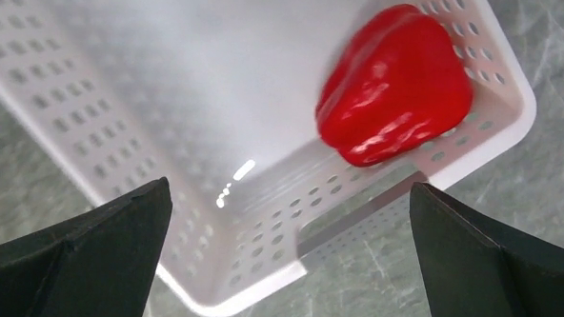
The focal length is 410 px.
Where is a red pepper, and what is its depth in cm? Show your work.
Location: (395, 98)
Edges: (317, 123), (452, 50)
Size in the image = sqrt((452 - 317)^2 + (123 - 50)^2) = 153 px
True size: about 8.3 cm
Depth = focal length * true size / size in the image = 410 * 8.3 / 153 = 22.2 cm
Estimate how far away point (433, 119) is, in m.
0.218
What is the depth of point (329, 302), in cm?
32.6
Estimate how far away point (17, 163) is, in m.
0.283
